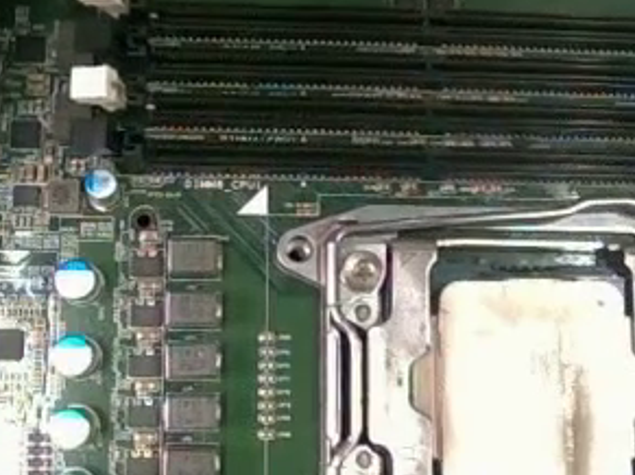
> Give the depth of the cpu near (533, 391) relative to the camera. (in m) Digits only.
0.176
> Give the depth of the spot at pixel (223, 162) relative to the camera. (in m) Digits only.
0.183
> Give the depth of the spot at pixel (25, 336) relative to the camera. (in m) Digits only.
0.176
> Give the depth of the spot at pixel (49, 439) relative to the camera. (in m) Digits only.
0.172
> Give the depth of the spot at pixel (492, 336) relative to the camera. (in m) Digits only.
0.177
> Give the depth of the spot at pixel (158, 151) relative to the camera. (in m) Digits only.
0.180
